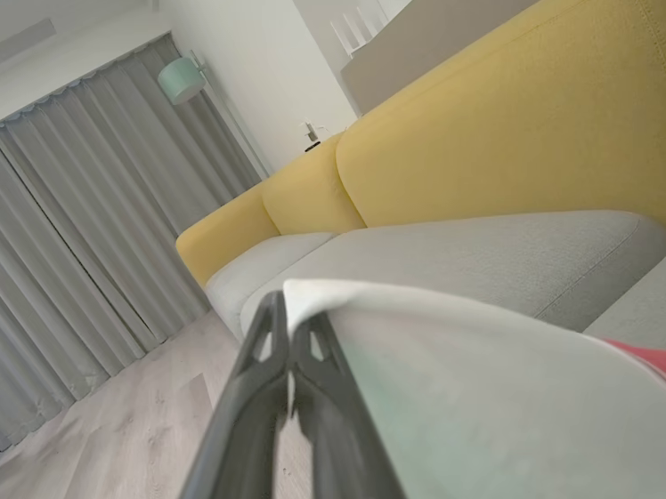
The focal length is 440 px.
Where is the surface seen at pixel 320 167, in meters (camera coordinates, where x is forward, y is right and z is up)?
(1.720, -0.054, 0.319)

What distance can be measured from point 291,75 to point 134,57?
6.113ft

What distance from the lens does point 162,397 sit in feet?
6.926

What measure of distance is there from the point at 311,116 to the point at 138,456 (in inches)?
68.98

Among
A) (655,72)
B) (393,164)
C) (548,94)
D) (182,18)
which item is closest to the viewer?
(655,72)

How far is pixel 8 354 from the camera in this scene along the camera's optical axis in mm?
2903

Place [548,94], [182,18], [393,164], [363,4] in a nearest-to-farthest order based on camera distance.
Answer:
[548,94] → [393,164] → [363,4] → [182,18]

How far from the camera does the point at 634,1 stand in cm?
62.6

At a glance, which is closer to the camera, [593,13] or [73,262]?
[593,13]

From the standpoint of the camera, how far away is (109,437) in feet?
6.503

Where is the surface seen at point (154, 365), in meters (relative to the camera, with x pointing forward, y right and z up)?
(2.820, -1.217, -0.790)

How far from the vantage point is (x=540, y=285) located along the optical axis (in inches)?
24.38

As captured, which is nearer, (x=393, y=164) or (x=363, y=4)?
(x=393, y=164)

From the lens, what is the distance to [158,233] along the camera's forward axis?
130.80 inches

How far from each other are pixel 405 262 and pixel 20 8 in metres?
2.960

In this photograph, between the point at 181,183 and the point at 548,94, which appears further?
the point at 181,183

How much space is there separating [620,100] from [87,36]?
3556 millimetres

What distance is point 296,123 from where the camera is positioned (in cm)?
241.8

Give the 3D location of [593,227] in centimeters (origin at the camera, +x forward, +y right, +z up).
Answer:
(69.8, 39.5, 3.3)

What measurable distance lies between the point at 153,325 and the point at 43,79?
198.9 cm

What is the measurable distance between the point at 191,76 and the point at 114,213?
46.43 inches

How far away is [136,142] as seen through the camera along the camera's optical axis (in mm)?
3259

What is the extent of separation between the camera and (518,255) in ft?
2.326
